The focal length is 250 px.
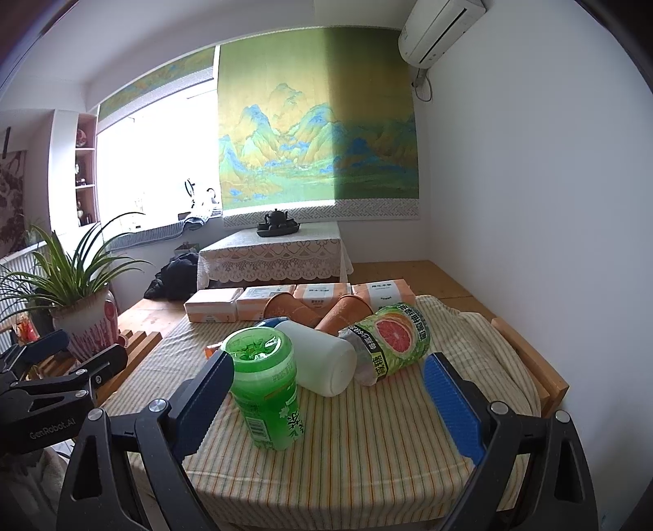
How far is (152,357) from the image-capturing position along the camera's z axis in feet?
1.172

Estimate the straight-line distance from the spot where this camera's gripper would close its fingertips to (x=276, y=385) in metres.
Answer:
0.082

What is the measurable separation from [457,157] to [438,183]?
1.076 ft

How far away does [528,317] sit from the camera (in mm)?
764

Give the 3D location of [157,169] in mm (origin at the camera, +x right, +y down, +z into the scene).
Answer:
(-1944, -1299, 2178)

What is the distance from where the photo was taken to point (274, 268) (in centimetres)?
117.4

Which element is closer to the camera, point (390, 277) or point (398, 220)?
point (390, 277)

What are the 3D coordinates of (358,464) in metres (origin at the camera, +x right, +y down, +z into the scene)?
(0.030, 0.175, 0.196)

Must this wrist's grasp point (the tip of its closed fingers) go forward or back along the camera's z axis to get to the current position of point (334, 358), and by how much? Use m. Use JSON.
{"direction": "forward", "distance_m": 0.135}

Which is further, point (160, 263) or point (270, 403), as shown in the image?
point (160, 263)

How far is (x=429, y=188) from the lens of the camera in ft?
5.494

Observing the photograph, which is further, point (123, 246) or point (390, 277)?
point (123, 246)

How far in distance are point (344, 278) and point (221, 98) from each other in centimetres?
166.7

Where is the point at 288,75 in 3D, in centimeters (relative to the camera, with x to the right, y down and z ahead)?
(-28.9, -152.0, 136.3)

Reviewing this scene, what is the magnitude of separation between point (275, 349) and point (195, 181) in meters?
2.731

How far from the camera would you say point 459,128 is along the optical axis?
1.088 meters

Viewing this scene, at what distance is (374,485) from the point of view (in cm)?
17.1

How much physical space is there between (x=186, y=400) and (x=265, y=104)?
6.456ft

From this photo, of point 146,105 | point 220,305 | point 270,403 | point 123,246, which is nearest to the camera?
point 270,403

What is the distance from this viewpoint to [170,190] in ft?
7.491

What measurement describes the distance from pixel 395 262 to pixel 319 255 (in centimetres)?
89.2

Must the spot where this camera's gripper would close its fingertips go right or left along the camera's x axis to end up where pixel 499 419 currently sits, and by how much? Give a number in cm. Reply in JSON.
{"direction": "right", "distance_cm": 5.1}

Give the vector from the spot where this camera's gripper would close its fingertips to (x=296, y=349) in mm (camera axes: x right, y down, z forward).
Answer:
(-38, 40, 156)

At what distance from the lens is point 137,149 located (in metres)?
2.046

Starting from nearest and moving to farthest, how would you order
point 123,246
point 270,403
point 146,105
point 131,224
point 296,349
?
point 270,403 → point 296,349 → point 146,105 → point 123,246 → point 131,224

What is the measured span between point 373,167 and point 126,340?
1727 mm

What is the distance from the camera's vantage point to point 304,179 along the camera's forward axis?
5.496 feet
